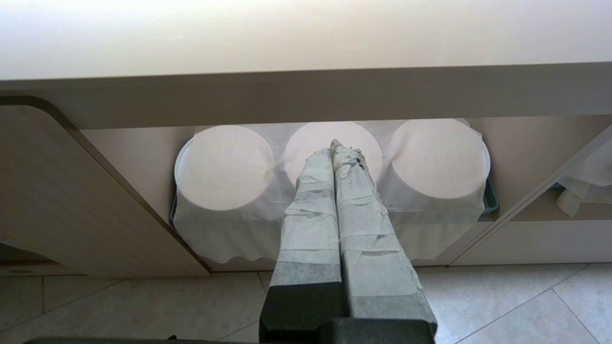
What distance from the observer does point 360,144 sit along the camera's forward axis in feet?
2.692

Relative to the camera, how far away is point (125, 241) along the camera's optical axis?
81.2 cm

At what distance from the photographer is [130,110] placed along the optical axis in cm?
42.7

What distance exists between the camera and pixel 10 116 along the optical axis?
41.2 cm

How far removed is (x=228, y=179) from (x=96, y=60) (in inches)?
17.09

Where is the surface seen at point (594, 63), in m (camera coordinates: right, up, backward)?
(0.339, 0.128, -0.371)

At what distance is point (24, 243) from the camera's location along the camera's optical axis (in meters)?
0.801

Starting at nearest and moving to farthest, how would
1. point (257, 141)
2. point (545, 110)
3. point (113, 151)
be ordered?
point (545, 110) < point (113, 151) < point (257, 141)

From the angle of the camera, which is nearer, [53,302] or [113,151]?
[113,151]

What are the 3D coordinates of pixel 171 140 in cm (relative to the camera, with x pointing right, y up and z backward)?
(-33.6, 8.0, -79.9)

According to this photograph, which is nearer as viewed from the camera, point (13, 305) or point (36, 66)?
point (36, 66)

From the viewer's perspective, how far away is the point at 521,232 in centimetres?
87.0

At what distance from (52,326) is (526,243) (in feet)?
5.106

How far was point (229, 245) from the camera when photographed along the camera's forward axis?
86.2 centimetres

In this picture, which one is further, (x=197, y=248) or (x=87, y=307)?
(x=87, y=307)

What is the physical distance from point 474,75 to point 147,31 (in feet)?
1.349

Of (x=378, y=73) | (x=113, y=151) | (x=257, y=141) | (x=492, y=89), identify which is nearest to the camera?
(x=378, y=73)

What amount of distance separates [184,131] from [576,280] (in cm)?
146.0

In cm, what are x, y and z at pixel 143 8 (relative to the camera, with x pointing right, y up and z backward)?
(-22.4, 22.6, -43.8)

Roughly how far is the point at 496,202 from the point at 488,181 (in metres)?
0.055

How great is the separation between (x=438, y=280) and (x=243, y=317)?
68.4 centimetres

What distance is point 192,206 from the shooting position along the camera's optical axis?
2.458ft

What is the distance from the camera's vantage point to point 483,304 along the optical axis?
1.077m
